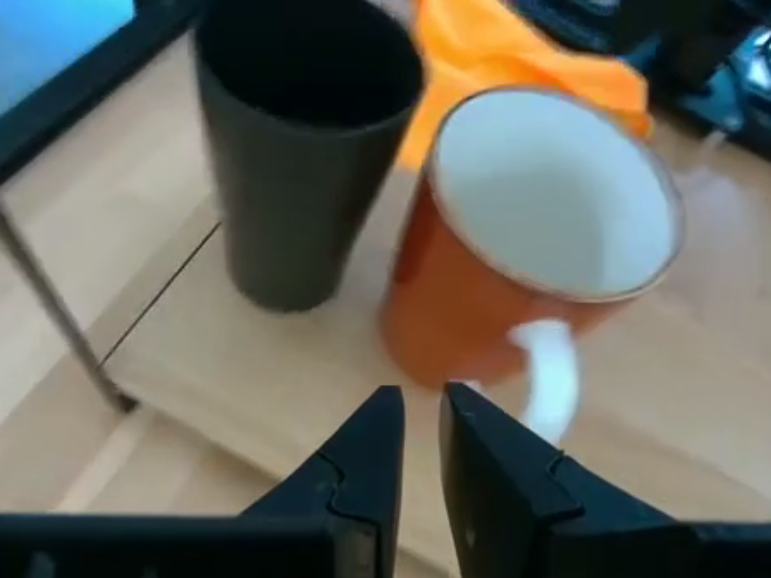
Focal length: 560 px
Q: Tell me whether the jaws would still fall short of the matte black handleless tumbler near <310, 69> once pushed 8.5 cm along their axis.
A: yes
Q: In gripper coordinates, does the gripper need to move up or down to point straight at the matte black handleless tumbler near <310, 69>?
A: up
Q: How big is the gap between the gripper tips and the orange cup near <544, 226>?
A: 4 in
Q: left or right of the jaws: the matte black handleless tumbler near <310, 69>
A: left
